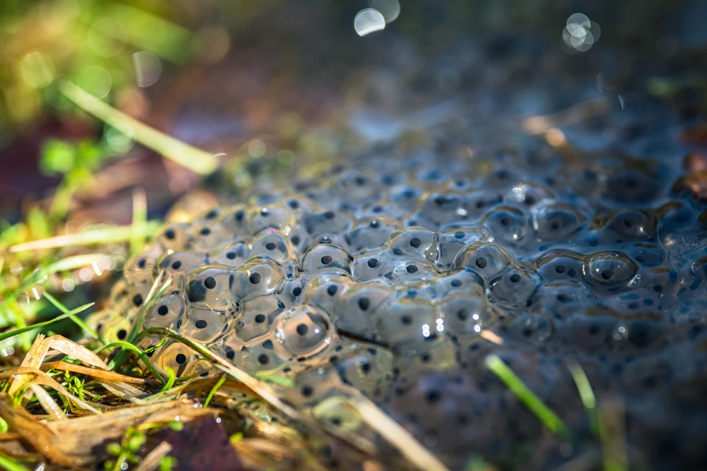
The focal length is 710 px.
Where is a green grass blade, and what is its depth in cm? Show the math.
Location: (142, 130)
Endpoints: (59, 85), (214, 169)
Size in the image = √((214 − 59)² + (169 − 85)²) = 176 px
Physical size ≈ 4.2 cm
Depth = focal length × physical size ÷ size in the image = 710 × 4.2 ÷ 176 = 16.9 cm
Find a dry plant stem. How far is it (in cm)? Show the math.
Location: (264, 389)
Endpoints: (153, 327), (374, 452)
Size in the image = √((374 − 153)² + (452 − 327)²) = 254 px
Physical size ≈ 3.6 cm
Depth = focal length × physical size ÷ size in the image = 710 × 3.6 ÷ 254 = 10.1 cm
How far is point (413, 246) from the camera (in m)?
0.118
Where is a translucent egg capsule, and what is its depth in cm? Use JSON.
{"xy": [561, 299], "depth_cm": 10.8}
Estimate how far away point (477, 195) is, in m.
0.130
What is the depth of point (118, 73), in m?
0.187
